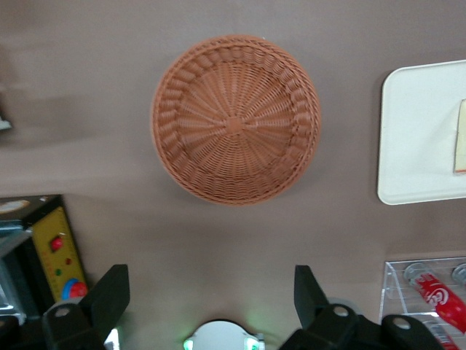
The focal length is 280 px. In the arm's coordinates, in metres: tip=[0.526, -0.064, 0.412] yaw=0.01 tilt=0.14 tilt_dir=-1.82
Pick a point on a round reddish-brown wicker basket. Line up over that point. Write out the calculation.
Round reddish-brown wicker basket: at (237, 109)
Where the gripper would land: (234, 144)
Gap right in the picture ≈ 0.005 m
Gap up in the picture ≈ 0.066 m
Picture right, in the arm's axes = (cos(yaw), sin(yaw)) = (cos(0.01), sin(0.01)) = (1.000, 0.010)
Picture up, in the arm's axes = (-sin(yaw), cos(yaw)) = (-0.010, 1.000)
Move = gap right × picture right + gap up × picture up = 0.005 × (1.000, 0.010) + 0.066 × (-0.010, 1.000) = (0.004, 0.066) m
Target = tip + move = (0.526, -0.064) + (0.004, 0.066) = (0.530, 0.002) m
Distance to move = √(0.004² + 0.066²) = 0.066 m
Lined up already (within 0.02 m)? 0.066 ≥ 0.02, so no
